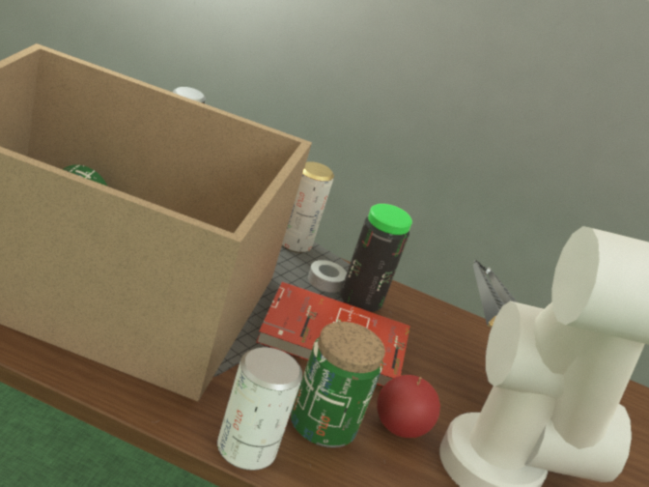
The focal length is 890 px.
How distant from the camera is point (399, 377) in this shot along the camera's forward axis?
1063mm

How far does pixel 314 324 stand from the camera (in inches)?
46.48

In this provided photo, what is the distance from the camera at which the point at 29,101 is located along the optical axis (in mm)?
1218

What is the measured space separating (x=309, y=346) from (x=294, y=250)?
0.815 feet

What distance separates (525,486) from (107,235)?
540 millimetres

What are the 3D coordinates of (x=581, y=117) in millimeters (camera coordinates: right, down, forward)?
(440, -216, 1532)

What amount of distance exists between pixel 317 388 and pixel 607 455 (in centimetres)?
33.7

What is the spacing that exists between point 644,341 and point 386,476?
1.096 ft

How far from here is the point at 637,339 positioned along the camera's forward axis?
32.59 inches

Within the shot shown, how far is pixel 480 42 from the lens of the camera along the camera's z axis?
5.029 feet

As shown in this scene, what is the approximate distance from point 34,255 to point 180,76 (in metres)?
0.832

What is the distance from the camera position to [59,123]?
1.236 meters

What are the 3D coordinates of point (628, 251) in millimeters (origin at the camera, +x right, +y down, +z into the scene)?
(271, 7, 801)

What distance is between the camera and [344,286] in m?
1.270

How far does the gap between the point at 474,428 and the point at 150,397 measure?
37.6cm

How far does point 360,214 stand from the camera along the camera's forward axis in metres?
1.741

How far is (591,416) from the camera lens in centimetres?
94.8

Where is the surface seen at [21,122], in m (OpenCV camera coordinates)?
(-0.416, -0.166, 1.217)
